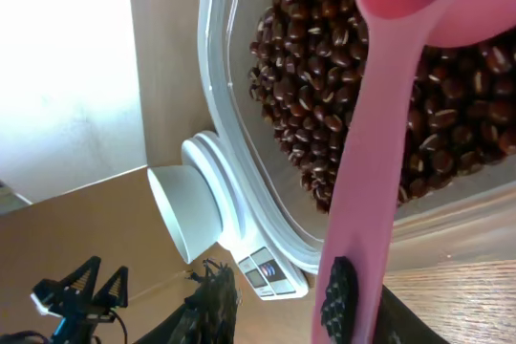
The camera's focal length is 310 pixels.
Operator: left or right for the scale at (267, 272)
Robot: left
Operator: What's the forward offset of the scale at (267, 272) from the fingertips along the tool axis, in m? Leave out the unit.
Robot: 0.200
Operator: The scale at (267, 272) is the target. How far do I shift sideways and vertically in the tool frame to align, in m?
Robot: 0.036 left; 0.179 down
